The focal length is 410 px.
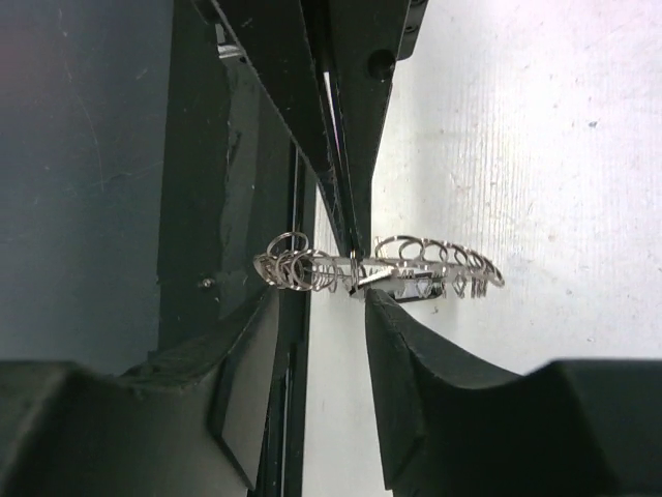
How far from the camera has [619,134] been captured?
309 millimetres

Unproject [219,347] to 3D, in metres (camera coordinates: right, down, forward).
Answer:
(-0.024, 0.022, 0.090)

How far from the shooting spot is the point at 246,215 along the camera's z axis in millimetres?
380

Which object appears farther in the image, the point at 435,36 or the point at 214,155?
the point at 214,155

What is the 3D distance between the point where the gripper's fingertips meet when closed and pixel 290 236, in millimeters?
224

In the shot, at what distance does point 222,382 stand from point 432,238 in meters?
0.286

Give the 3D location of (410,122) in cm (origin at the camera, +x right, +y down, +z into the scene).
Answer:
(7.0, -10.6, 34.8)

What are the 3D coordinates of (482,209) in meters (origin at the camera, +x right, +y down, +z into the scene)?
(0.125, -0.030, 0.330)

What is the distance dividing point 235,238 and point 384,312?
0.284m

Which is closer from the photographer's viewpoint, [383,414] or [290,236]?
[383,414]

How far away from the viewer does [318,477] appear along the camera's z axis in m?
0.351

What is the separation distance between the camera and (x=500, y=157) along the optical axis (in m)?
0.329

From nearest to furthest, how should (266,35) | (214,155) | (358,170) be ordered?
(266,35), (358,170), (214,155)

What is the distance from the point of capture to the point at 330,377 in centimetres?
35.4

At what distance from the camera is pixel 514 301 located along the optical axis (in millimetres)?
320

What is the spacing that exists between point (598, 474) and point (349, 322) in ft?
1.069

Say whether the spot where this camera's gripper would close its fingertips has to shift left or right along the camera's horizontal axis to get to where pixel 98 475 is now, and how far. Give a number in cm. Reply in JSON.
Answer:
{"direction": "left", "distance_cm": 2.0}

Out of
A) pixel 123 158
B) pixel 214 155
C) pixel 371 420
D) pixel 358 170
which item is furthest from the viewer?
pixel 123 158

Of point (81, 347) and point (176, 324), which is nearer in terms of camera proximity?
point (176, 324)

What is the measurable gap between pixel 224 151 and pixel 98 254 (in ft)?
0.565

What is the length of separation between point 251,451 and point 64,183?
438mm

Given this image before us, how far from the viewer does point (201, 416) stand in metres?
0.062

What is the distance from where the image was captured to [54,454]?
3.4cm

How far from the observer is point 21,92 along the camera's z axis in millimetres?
453

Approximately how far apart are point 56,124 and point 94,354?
251mm

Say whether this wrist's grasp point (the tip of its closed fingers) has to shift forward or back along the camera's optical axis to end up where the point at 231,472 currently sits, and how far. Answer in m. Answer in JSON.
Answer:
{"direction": "back", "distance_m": 0.067}

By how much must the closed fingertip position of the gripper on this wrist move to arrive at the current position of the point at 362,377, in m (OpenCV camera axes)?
(0.032, 0.092, 0.197)
